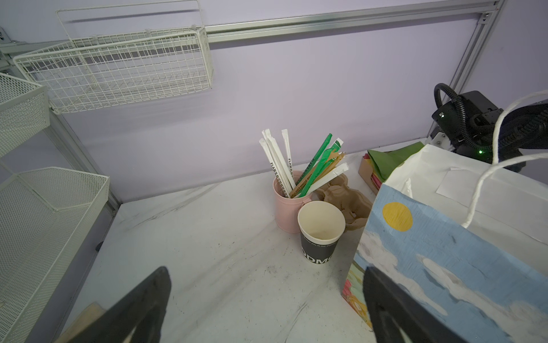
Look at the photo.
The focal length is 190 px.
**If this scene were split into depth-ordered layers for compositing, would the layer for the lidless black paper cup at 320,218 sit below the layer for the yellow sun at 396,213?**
Yes

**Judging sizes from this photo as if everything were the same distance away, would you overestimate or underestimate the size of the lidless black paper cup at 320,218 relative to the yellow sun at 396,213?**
Underestimate

